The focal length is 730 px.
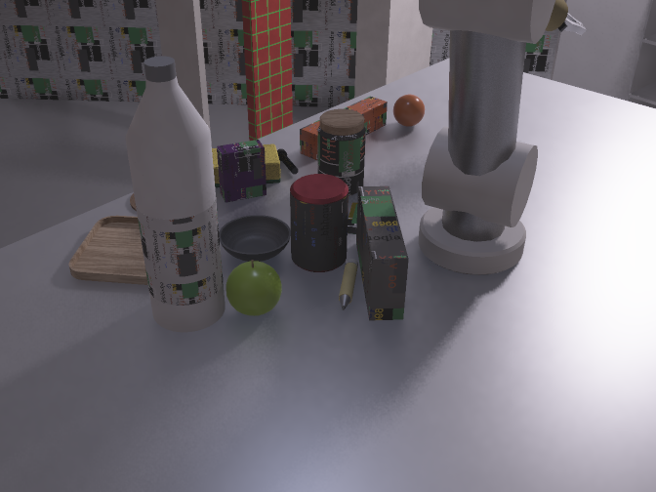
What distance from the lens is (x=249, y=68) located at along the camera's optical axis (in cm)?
252.6

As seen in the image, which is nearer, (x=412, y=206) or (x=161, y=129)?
(x=161, y=129)

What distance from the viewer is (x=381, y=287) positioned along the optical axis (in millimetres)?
849

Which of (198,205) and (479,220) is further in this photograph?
(479,220)

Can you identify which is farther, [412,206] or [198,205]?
[412,206]

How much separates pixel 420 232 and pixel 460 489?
1.304 ft

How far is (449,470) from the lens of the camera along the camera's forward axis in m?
0.695

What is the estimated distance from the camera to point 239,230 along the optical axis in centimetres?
101.2

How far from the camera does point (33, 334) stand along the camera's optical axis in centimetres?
84.7

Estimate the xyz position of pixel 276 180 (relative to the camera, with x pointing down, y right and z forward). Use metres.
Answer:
(-0.104, -0.081, 1.153)

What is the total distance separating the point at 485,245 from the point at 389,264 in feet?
0.588

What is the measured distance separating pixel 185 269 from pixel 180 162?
0.132 meters

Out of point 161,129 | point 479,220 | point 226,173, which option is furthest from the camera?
point 226,173

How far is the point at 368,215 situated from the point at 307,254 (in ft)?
0.314

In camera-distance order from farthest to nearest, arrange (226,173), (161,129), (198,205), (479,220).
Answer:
1. (226,173)
2. (479,220)
3. (198,205)
4. (161,129)

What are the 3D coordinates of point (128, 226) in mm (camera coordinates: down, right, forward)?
(-27, -285, 1039)

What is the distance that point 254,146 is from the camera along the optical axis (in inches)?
42.47

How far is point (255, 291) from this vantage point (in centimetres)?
84.3

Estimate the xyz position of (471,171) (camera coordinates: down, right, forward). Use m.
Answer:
(-0.091, 0.173, 0.898)

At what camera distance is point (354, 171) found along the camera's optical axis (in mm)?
1097

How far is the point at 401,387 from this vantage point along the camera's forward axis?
2.576ft

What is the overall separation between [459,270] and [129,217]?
0.468 meters

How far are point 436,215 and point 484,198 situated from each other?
4.67 inches
